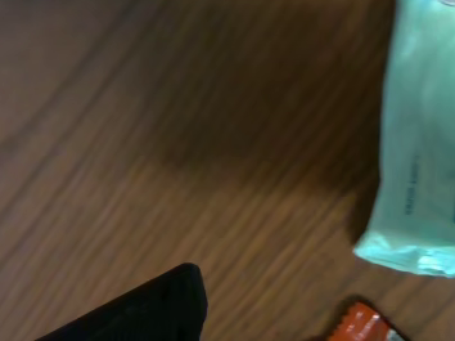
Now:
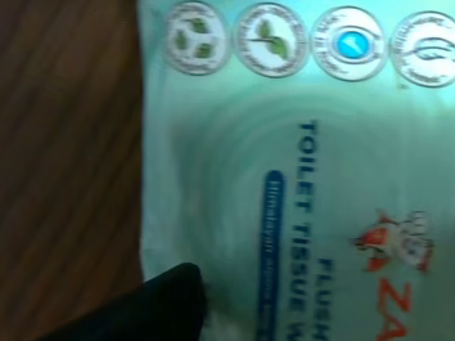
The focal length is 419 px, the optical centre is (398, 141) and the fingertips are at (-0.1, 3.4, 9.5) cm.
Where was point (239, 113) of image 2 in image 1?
out of view
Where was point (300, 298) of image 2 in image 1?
out of view
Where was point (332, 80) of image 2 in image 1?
out of view
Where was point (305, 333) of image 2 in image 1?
out of view
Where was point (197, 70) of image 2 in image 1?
[453, 2]
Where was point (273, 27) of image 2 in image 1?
out of view
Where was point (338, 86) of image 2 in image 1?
out of view
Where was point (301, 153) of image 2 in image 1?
out of view
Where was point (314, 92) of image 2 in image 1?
out of view
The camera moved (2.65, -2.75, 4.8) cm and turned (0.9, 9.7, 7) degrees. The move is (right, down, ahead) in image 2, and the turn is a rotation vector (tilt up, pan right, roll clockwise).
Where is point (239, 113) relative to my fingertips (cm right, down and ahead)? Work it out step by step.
In image 1: out of view, so can't triangulate
Depth ~ 8.5 cm
Right of the camera = (x - centre x) * depth / focal length = (239 - 398) * 8.5 / 419 = -3.2 cm
Down from the camera = (y - centre y) * depth / focal length = (113 - 141) * 8.5 / 419 = -0.6 cm
From the fingertips = (right, down, depth) - fingertips = (-3.2, -0.6, 8.5) - (-0.1, 3.4, 9.5) = (-3.1, -4.0, -1.0) cm
Between the fingers? no
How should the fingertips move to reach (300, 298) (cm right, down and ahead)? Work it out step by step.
In image 1: out of view, so can't triangulate
Depth ~ 8.7 cm
Right of the camera = (x - centre x) * depth / focal length = (300 - 398) * 8.7 / 419 = -2.0 cm
Down from the camera = (y - centre y) * depth / focal length = (298 - 141) * 8.7 / 419 = 3.3 cm
From the fingertips = (right, down, depth) - fingertips = (-2.0, 3.3, 8.7) - (-0.1, 3.4, 9.5) = (-1.9, -0.1, -0.8) cm
Between the fingers? yes
